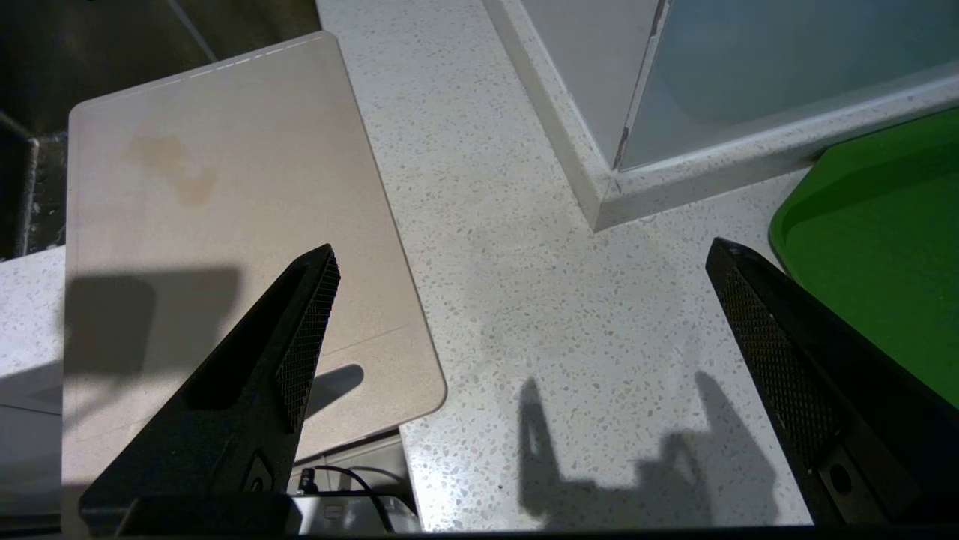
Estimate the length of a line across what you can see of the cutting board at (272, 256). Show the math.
Actual span ≈ 25.3 cm
Edges: (64, 318), (393, 220)
Span in pixels = sqrt((393 - 64)^2 + (318 - 220)^2) = 343 px
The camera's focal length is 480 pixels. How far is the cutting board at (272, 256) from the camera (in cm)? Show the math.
Depth = focal length * actual span / span in pixels = 480 * 25.3 / 343 = 35.4 cm
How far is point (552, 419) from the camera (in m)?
0.303
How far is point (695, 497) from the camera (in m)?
0.279
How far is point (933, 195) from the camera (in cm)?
35.3
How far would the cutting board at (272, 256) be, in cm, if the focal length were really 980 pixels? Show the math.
Depth = focal length * actual span / span in pixels = 980 * 25.3 / 343 = 72.3 cm
